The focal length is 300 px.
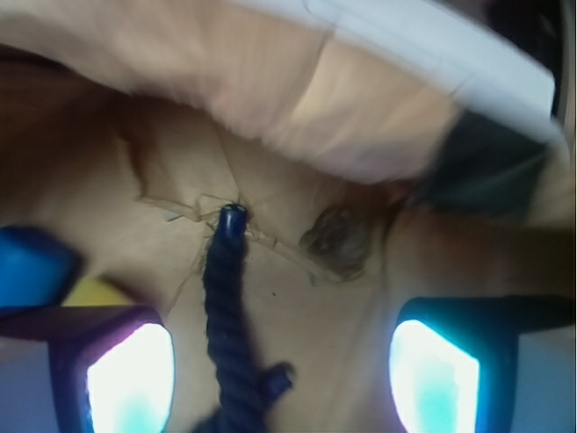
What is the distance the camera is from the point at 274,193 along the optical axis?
0.15 metres

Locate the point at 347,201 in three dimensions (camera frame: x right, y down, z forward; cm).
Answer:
(3.7, -1.0, 15.0)

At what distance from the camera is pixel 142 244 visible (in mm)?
144

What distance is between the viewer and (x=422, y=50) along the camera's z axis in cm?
16.1

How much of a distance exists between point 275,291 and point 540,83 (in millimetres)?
217

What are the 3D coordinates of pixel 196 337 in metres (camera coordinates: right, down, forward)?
(-0.038, 0.057, 0.143)

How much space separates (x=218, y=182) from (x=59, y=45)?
4.02 inches

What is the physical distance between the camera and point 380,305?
0.495ft

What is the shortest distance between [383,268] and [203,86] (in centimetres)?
13.1

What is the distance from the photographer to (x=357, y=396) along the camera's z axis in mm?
148

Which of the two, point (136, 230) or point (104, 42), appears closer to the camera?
point (104, 42)

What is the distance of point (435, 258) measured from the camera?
0.14m

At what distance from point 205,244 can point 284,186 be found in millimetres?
49

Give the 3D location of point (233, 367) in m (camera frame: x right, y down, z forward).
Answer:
(-0.019, 0.069, 0.137)

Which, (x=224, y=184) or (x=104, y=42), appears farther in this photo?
(x=224, y=184)

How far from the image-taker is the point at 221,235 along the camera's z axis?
0.14 metres

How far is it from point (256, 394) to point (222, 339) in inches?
1.20

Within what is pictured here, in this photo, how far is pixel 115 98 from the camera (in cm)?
13.2

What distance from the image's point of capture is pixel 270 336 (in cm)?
14.8

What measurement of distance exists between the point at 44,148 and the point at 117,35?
0.11 m

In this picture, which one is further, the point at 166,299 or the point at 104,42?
the point at 166,299
